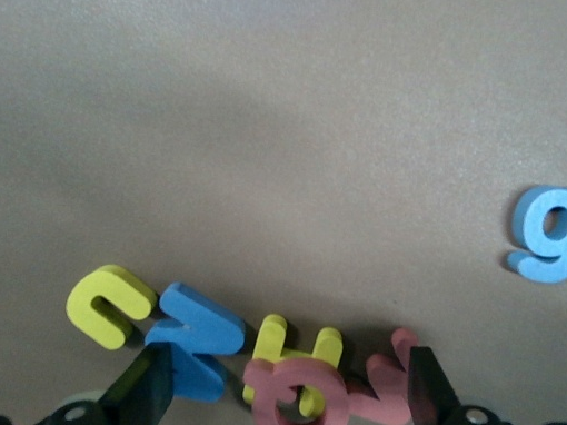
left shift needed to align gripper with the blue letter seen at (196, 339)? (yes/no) Yes.
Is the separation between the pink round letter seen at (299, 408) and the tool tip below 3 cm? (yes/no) Yes.
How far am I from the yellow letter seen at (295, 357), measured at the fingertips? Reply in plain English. The separation between the fingertips and the yellow letter seen at (295, 357) measures 0.022 m.
